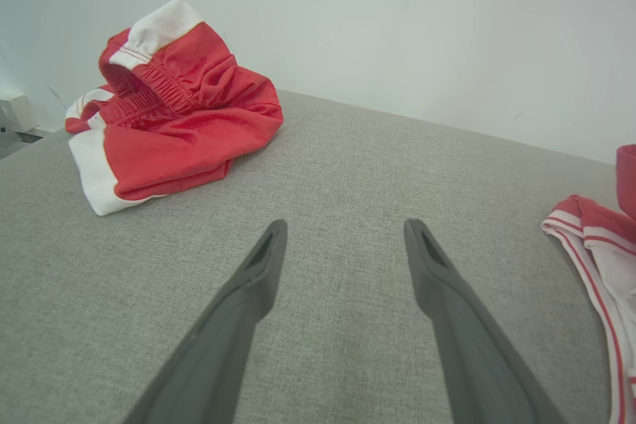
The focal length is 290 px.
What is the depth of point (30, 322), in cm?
14.1
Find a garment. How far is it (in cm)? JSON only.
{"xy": [183, 113], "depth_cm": 22.3}
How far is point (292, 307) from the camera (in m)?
0.166
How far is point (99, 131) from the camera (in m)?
0.203
